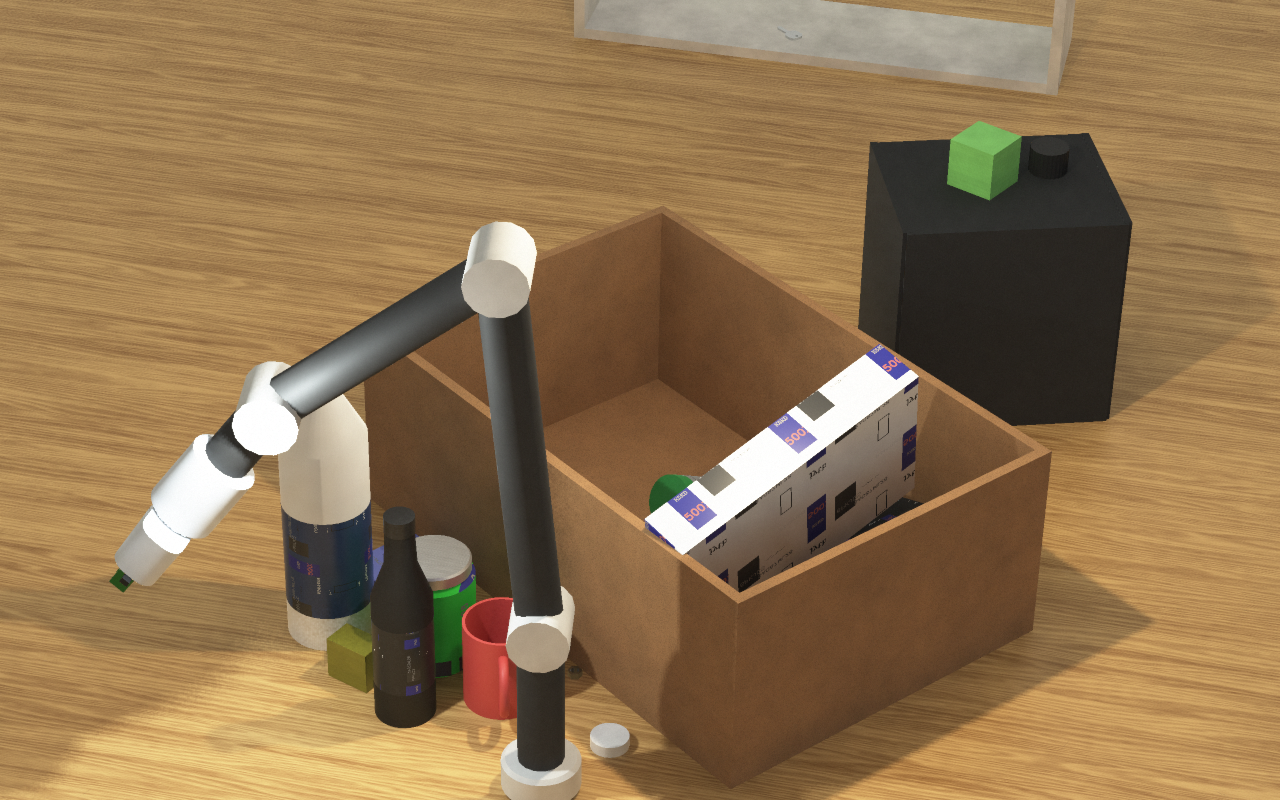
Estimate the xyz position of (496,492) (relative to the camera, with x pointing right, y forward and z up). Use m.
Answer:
(-0.143, 3.085, -0.092)

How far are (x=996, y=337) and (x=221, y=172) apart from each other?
107.3cm

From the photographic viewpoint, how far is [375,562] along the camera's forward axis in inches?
124.65

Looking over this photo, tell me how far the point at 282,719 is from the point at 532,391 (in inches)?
20.69

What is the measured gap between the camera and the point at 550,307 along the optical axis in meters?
3.341

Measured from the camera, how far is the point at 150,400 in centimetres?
345.9

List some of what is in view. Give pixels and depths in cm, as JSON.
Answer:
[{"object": "box", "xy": [802, 477], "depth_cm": 293.3}, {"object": "block", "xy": [351, 657], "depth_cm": 302.1}]

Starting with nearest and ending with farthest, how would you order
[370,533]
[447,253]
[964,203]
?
[370,533] → [964,203] → [447,253]

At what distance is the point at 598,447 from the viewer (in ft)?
11.122

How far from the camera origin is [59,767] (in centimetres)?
293.5

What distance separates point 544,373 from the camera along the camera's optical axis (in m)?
3.382

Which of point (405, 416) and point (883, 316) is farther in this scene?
point (883, 316)

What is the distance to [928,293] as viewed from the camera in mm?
3333

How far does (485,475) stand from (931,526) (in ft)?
1.506

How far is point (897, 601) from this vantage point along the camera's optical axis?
116.53 inches

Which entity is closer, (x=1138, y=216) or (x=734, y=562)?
(x=734, y=562)

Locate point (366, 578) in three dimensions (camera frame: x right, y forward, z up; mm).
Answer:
(-271, 3068, -177)

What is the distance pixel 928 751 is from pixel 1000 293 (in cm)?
59.5
